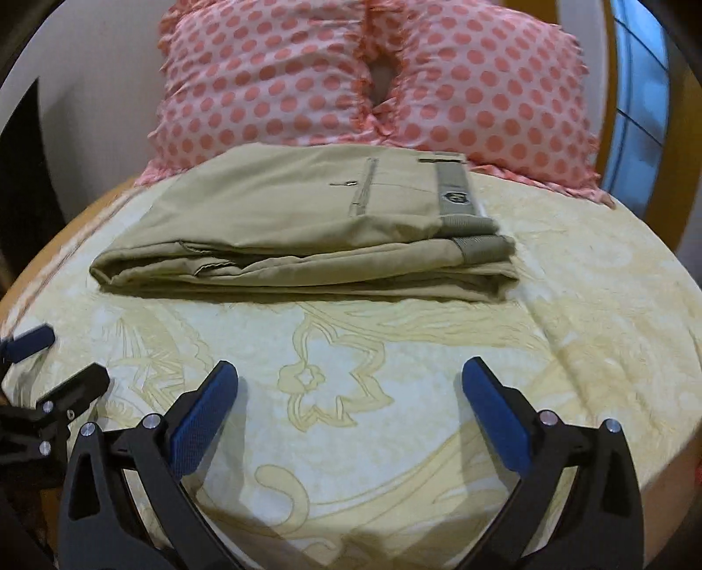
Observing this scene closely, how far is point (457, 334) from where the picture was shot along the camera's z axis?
12.8cm

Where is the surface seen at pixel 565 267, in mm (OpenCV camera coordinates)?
(177, -15, 169)

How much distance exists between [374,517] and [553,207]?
1.224 ft

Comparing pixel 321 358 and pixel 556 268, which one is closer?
pixel 321 358

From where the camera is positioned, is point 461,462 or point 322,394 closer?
point 461,462

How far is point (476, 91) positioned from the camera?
29.2cm

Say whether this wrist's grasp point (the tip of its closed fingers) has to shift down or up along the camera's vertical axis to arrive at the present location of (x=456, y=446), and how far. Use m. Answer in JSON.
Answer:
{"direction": "down", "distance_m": 0.026}

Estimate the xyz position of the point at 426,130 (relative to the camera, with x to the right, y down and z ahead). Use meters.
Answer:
(0.117, -0.238, 0.351)

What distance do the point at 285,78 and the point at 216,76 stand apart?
130mm

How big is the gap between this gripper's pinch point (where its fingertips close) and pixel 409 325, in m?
0.034

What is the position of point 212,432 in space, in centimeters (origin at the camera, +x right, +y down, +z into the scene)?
(-4.9, 5.2, 7.7)

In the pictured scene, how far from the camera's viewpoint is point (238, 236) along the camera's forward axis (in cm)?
14.3

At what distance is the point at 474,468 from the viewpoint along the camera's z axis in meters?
0.077

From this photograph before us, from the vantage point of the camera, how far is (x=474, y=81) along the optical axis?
0.934 ft

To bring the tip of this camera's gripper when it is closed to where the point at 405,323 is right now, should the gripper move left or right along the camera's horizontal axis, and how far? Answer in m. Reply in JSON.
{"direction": "right", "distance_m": 0.027}

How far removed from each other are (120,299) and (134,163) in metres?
0.661

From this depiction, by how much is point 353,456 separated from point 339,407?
0.071ft

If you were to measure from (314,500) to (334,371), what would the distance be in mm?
57

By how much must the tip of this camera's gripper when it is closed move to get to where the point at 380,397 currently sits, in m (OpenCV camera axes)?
(0.012, 0.010, -0.024)

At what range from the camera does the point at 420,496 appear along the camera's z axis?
72mm

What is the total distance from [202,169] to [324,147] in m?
0.139

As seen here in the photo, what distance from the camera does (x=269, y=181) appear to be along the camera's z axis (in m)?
0.229

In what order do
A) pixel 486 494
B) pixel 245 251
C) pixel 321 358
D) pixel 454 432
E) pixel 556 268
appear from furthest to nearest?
pixel 556 268
pixel 245 251
pixel 321 358
pixel 454 432
pixel 486 494

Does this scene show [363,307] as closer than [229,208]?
Yes

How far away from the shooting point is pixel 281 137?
14.53 inches

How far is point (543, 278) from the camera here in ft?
0.522

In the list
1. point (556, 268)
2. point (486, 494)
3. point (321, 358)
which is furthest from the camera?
point (556, 268)
